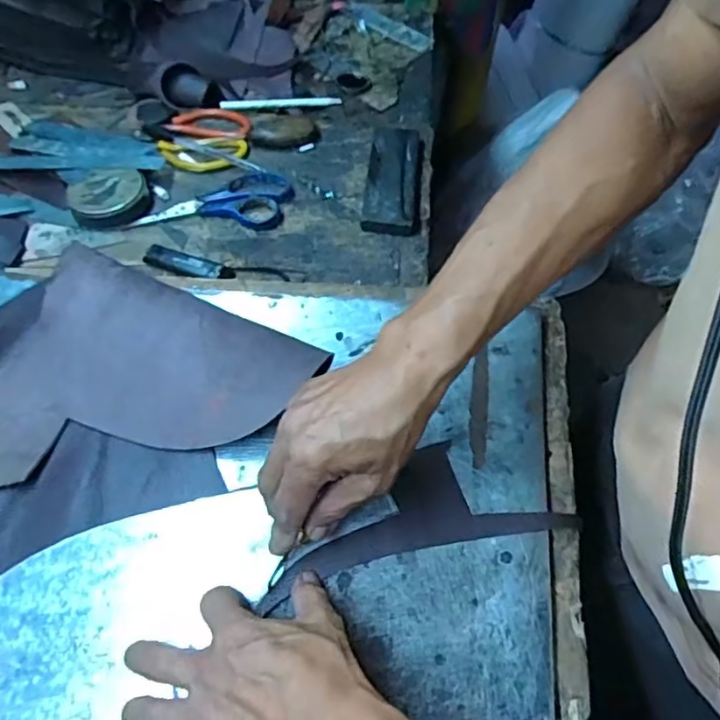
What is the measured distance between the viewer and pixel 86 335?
0.465 m

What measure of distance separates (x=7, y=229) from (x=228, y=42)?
1.216 feet

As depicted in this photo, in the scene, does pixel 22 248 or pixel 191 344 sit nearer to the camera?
pixel 191 344

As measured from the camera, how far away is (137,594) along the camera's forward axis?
1.313 feet

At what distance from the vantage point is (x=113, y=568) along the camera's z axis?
407 millimetres

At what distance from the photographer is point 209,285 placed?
1.748 feet

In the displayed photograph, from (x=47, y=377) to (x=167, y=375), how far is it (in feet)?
0.335

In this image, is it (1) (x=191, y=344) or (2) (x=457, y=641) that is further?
(1) (x=191, y=344)

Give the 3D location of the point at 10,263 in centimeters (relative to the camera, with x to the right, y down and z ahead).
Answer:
(-32.8, -9.1, 56.7)

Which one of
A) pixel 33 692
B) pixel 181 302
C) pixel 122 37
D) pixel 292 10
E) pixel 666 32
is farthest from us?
pixel 292 10

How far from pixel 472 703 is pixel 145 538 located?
23.7cm

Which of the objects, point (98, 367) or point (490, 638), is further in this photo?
point (98, 367)

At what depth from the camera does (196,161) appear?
0.652m

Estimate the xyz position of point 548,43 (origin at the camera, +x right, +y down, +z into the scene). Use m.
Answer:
(0.584, -0.980, 1.874)

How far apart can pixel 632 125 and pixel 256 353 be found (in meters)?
0.279

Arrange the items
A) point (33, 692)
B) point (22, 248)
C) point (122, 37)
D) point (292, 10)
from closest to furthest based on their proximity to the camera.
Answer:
point (33, 692) < point (22, 248) < point (122, 37) < point (292, 10)

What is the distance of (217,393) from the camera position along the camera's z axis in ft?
1.438

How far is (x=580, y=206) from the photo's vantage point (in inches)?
13.94

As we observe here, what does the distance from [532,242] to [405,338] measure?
92 mm

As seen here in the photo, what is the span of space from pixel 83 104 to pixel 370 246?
412 mm

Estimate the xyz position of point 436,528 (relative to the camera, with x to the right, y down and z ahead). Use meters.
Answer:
(0.053, 0.116, 0.415)

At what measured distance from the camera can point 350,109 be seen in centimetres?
73.7

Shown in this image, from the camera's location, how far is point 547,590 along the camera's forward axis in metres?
0.389
